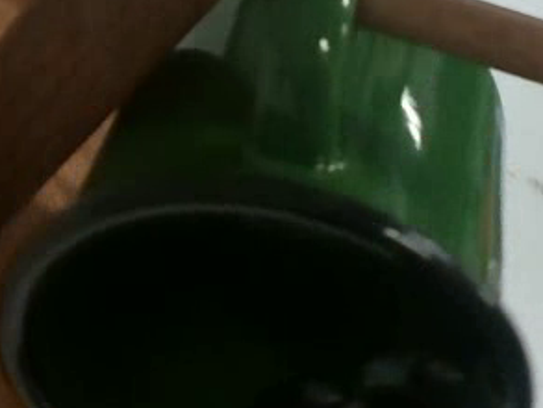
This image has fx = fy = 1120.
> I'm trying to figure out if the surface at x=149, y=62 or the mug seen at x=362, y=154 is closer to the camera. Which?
The mug seen at x=362, y=154
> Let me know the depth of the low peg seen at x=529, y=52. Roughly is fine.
16 centimeters
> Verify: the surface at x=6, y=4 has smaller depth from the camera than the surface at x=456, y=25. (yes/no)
No
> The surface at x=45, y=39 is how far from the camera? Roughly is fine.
20 centimeters
